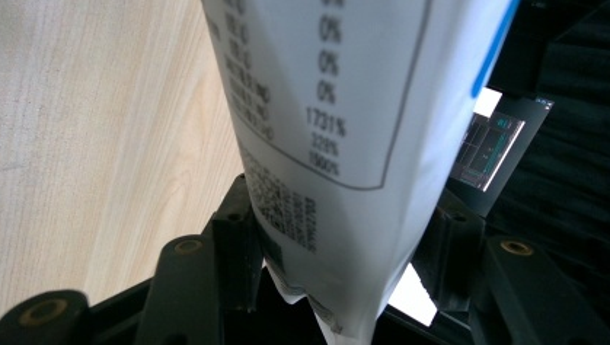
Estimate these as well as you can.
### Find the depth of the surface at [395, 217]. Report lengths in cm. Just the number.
5.8

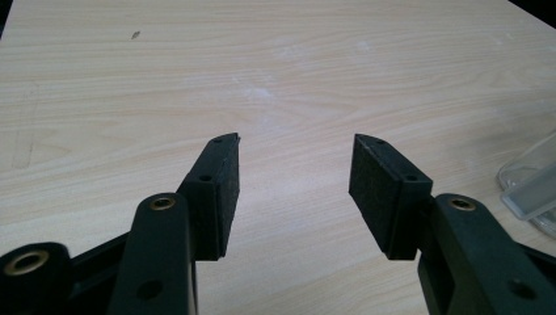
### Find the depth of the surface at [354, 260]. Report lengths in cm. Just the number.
18.4

